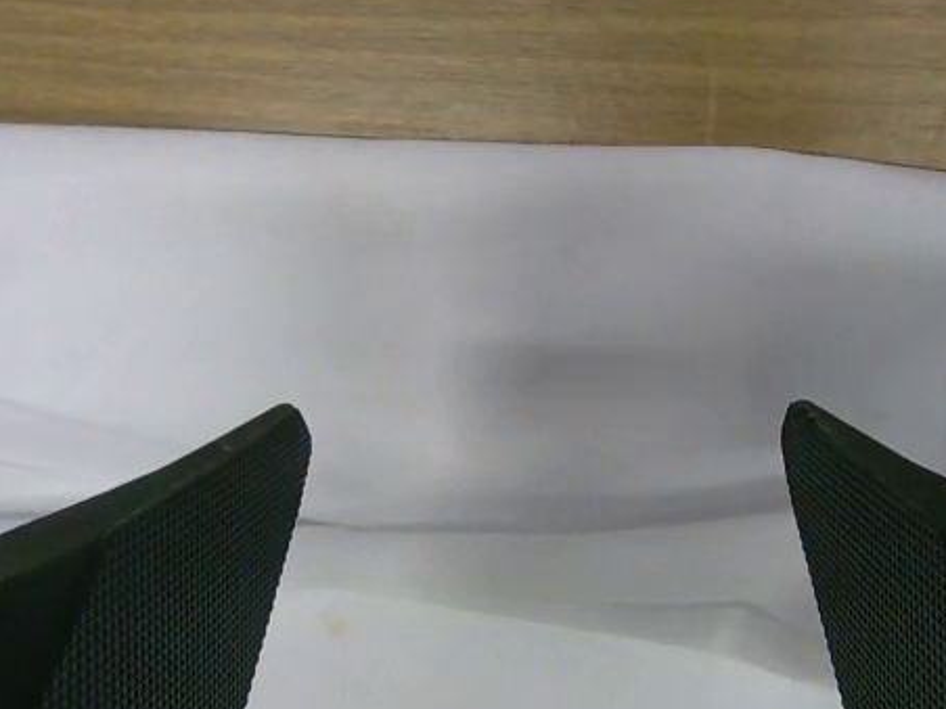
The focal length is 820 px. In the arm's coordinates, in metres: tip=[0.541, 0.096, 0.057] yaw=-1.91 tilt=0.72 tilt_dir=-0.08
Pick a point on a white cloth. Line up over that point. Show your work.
White cloth: at (541, 350)
Where the gripper would land: (584, 367)
Gap right in the picture ≈ -0.011 m
Gap up in the picture ≈ 0.004 m
Picture right, in the arm's axes = (cos(yaw), sin(yaw)) = (cos(-1.91), sin(-1.91)) = (-0.333, -0.943)
Picture up, in the arm's axes = (-sin(yaw), cos(yaw)) = (0.943, -0.333)
Move = gap right × picture right + gap up × picture up = -0.011 × (-0.333, -0.943) + 0.004 × (0.943, -0.333) = (0.007, 0.009) m
Goal = tip + move = (0.541, 0.096) + (0.007, 0.009) = (0.548, 0.105) m
Length of the move = √(0.007² + 0.009²) = 0.011 m
Lined up before the move (within 0.02 m)? 0.011 < 0.02, so yes
